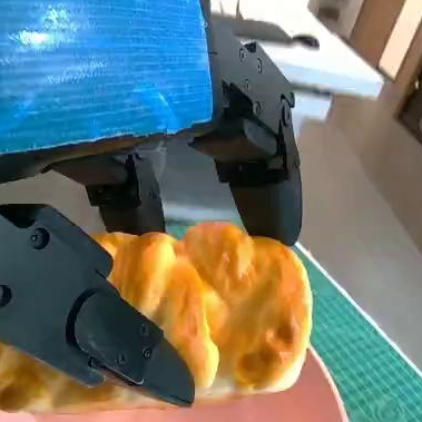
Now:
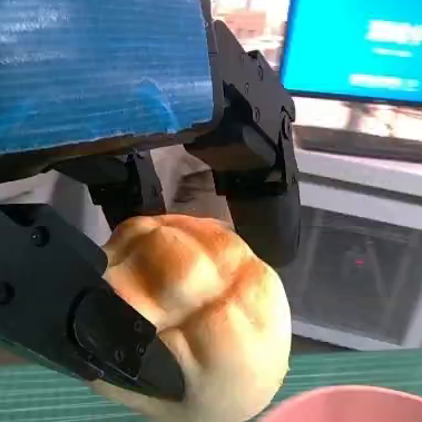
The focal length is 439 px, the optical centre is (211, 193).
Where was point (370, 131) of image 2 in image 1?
[217, 10]
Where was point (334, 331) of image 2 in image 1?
[194, 210]
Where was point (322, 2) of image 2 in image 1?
out of view
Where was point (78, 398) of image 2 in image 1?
out of view
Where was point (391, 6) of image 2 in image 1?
out of view
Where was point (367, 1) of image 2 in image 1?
out of view
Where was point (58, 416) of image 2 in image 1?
out of view
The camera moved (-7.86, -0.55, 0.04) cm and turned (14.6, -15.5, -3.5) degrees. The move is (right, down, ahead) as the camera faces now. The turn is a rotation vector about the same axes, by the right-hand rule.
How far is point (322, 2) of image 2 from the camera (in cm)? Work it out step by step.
Same point in image 1: out of view, so can't triangulate
Depth by eye ≈ 101.0 cm
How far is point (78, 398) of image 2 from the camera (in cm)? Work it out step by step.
Same point in image 1: out of view, so can't triangulate
Depth by eye ≈ 34.9 cm
